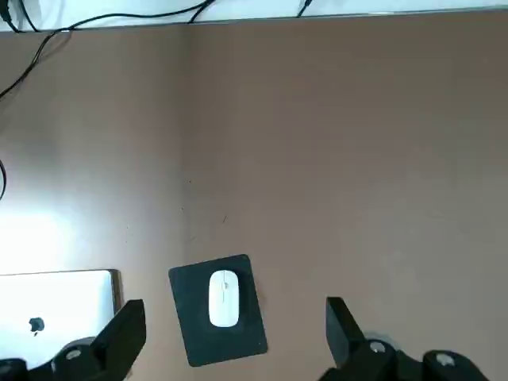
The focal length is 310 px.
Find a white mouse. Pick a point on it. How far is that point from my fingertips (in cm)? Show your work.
Where the fingertips would meet: at (238, 299), depth: about 15.6 cm
White mouse: at (225, 290), depth: about 58.4 cm
Ahead = object depth - fingertip depth = 58.4 - 15.6 = 42.8 cm
Right of the fingertips: about -4.8 cm
Down from the fingertips: about 13.2 cm
Total distance = sqrt(ahead^2 + right^2 + down^2) = sqrt(42.8^2 + (-4.8)^2 + 13.2^2) = 45.0 cm
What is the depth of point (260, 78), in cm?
58.8
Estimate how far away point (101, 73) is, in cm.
58.7
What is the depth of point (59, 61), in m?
0.586
